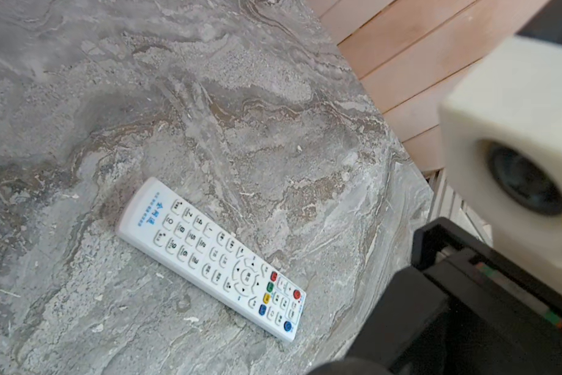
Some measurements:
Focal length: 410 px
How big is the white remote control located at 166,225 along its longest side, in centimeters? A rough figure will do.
18 cm
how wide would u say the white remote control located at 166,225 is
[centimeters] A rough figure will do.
5 cm
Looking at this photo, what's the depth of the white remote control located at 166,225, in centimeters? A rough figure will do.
32 cm
